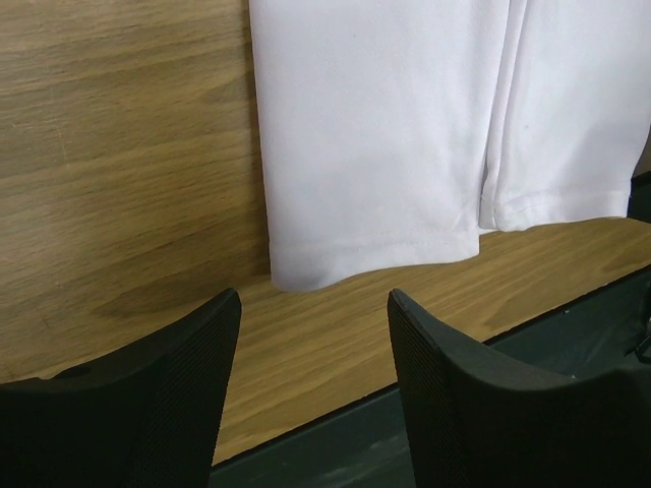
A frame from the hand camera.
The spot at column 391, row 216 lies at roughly eighteen centimetres from the camera.
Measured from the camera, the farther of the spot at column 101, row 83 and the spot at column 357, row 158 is the spot at column 357, row 158.
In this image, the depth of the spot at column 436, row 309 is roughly twenty-three centimetres.
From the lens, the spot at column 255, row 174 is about sixteen centimetres away.
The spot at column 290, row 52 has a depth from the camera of fourteen centimetres.
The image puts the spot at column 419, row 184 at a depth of nineteen centimetres.
